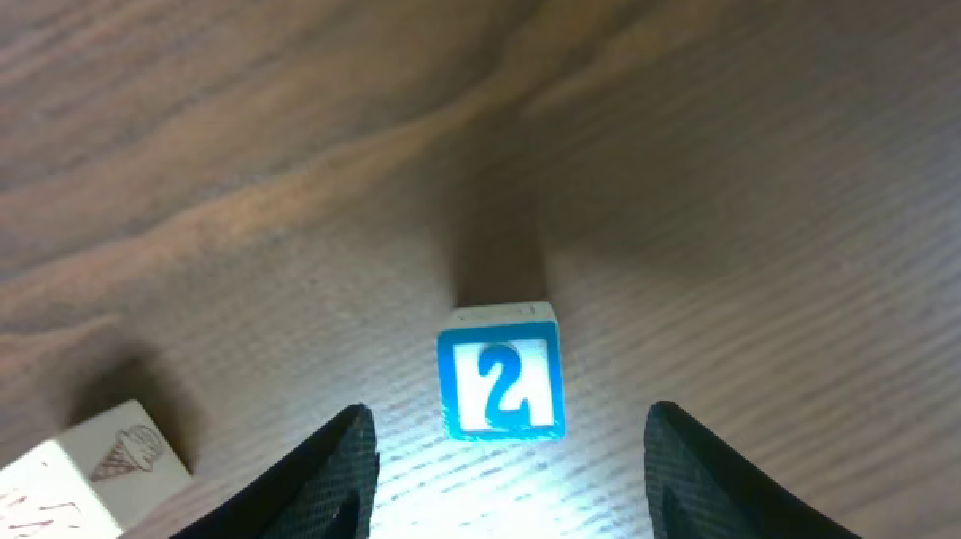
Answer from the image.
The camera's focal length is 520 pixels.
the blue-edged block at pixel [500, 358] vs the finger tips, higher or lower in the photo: higher
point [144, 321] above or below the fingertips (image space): above
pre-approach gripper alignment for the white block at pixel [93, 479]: 105 mm left / 36 mm down
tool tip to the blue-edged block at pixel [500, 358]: 31 mm
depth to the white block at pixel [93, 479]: 131 mm
